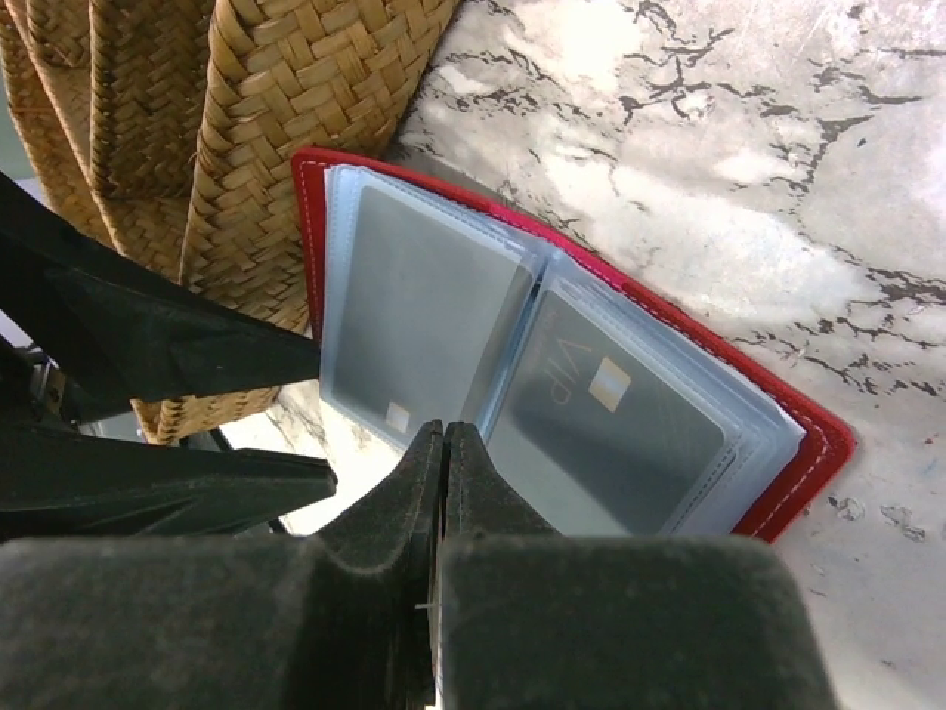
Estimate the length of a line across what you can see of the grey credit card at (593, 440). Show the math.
Actual span: about 5.3 cm
Edge pixels: (512, 374), (676, 508)
Span in the image = sqrt((676 - 512)^2 + (508 - 374)^2) = 212 px
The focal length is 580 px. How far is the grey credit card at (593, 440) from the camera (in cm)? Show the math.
Depth = focal length * actual span / span in the image = 580 * 5.3 / 212 = 14.5 cm
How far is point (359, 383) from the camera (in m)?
0.200
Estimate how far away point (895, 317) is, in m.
0.100
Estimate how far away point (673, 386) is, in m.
0.120
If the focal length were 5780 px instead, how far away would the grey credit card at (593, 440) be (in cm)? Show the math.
Depth = focal length * actual span / span in the image = 5780 * 5.3 / 212 = 144.5 cm
